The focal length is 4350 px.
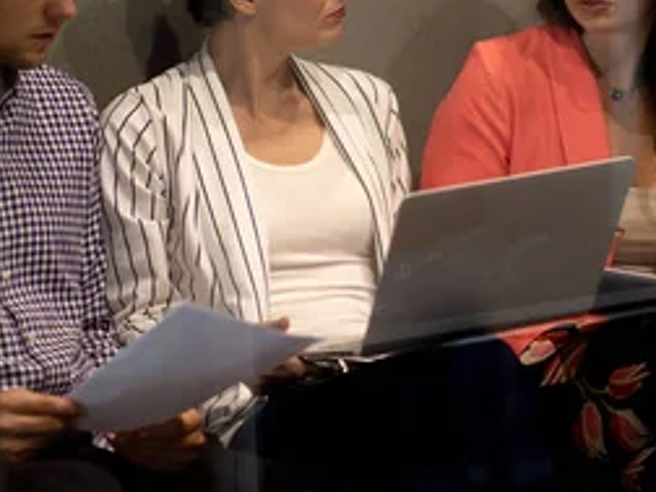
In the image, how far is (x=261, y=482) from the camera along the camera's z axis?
497cm

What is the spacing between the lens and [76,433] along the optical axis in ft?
15.4

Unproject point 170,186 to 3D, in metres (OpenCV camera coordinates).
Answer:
(-0.18, -0.07, 4.88)

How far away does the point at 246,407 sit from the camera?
16.0 ft

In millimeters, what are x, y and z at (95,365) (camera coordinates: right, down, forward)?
(-254, 131, 4743)

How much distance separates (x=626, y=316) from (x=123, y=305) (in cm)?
79

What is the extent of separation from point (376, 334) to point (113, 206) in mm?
373

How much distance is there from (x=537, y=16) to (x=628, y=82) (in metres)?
0.16

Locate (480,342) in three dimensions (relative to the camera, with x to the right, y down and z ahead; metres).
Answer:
(0.18, 0.11, 5.16)

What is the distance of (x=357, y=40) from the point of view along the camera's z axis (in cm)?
502

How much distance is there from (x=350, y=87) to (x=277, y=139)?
0.36ft

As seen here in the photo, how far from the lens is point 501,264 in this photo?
5.11 metres

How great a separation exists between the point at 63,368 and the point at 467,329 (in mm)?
619

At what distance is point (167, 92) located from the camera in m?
4.86

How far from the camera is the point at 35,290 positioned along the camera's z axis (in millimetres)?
4700

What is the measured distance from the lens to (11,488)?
15.3 ft

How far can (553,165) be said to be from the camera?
5187 mm

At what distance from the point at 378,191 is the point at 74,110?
43 centimetres
